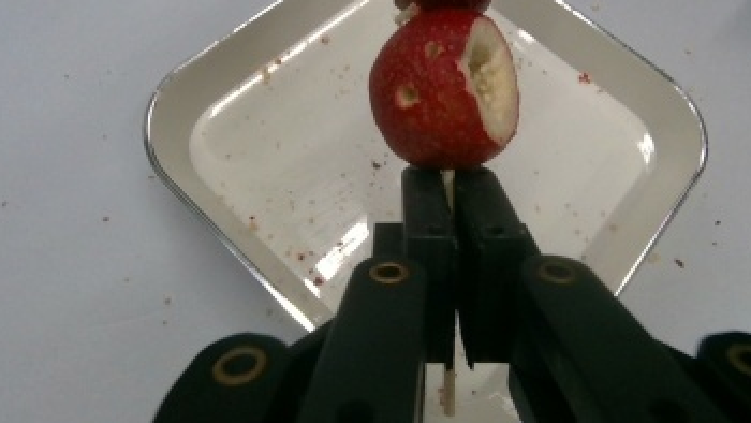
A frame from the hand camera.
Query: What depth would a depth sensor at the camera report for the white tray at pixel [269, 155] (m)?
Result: 0.160
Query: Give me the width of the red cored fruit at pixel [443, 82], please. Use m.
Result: 0.027
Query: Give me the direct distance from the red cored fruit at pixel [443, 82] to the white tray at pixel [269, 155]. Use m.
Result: 0.095
